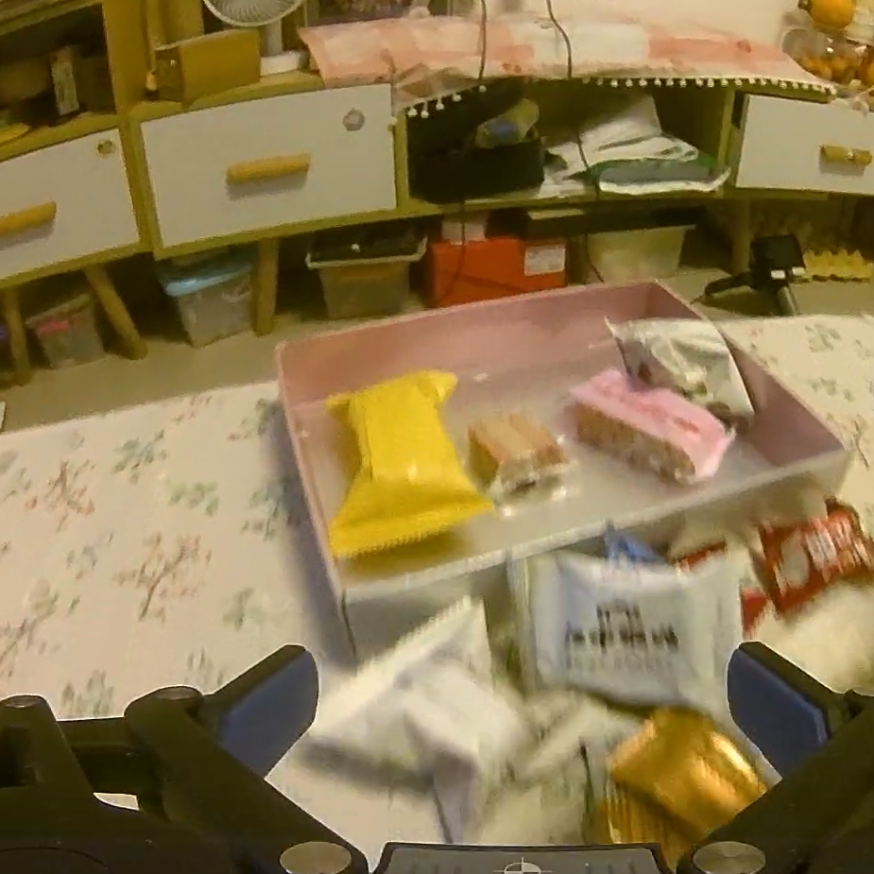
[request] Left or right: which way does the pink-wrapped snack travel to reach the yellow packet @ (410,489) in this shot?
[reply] left
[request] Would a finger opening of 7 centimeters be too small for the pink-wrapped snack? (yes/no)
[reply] no
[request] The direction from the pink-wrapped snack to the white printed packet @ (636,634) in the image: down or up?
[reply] down
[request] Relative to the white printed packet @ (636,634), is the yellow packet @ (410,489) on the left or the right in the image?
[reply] left
